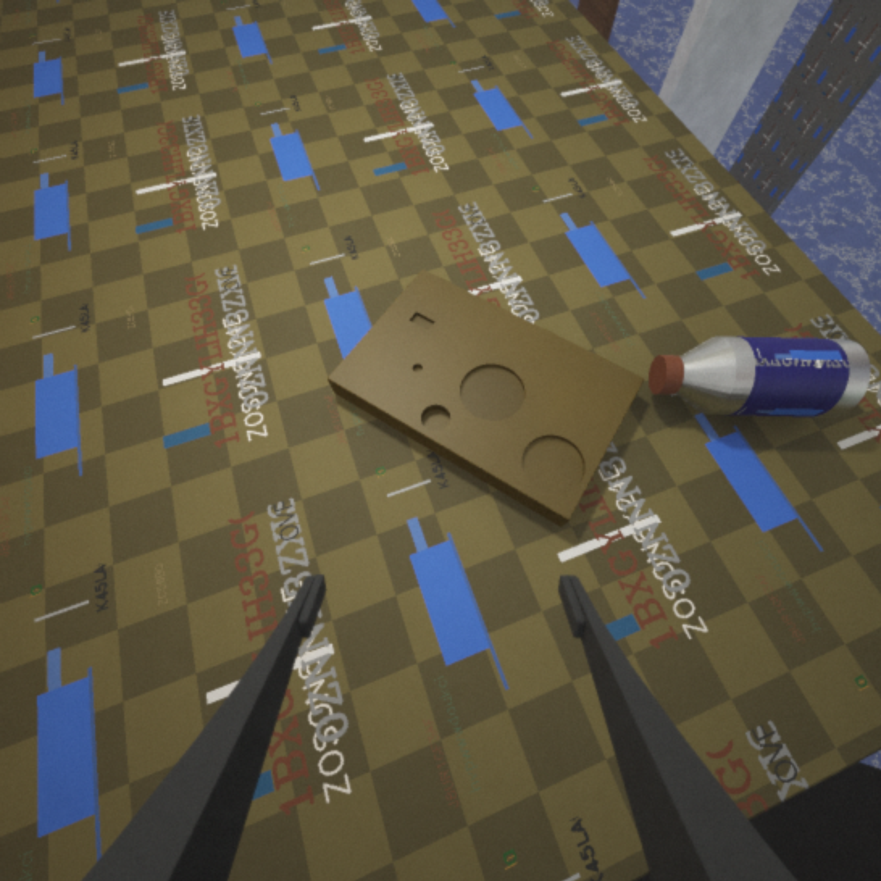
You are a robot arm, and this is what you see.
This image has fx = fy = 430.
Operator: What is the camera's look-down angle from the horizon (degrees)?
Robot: 66°
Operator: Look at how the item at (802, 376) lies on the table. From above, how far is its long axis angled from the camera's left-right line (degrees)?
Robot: 2°
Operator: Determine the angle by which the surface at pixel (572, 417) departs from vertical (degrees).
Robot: 90°
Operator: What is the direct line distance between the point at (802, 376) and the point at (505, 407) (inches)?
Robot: 8.2 in
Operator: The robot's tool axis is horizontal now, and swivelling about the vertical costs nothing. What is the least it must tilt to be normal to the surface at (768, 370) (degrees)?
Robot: 66°
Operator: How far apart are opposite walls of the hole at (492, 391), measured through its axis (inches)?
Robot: 2.0 in
